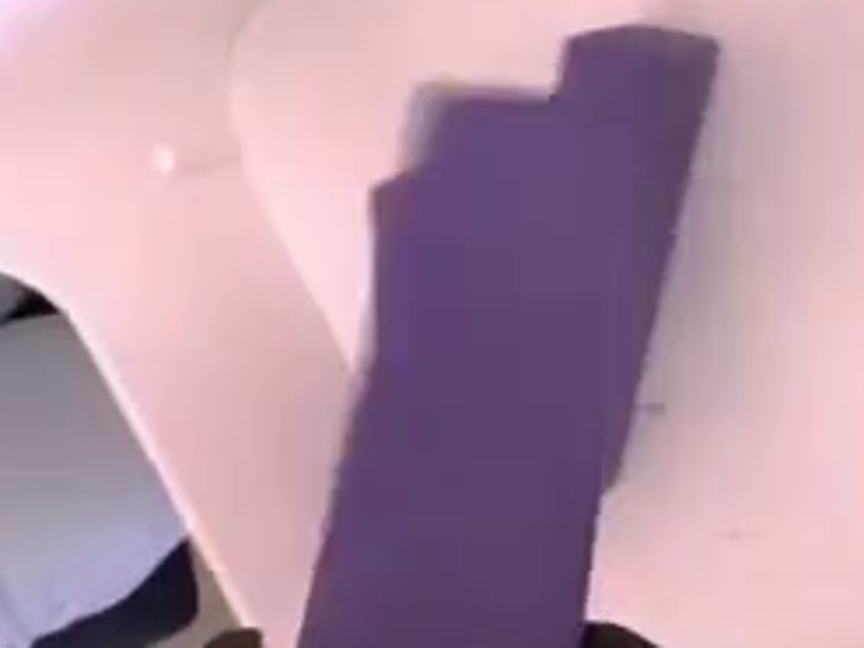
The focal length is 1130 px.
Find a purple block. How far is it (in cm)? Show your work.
Pixel: (526, 222)
Endpoints: (365, 376), (628, 433)
Size in pixels = sqrt((628 - 365)**2 + (433 - 376)**2) = 269 px
Real size ~ 2.7 cm
Depth = focal length * real size / size in pixels = 1130 * 2.7 / 269 = 11.3 cm
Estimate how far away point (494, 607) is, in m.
0.103
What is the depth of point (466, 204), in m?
0.116
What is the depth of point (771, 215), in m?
0.172
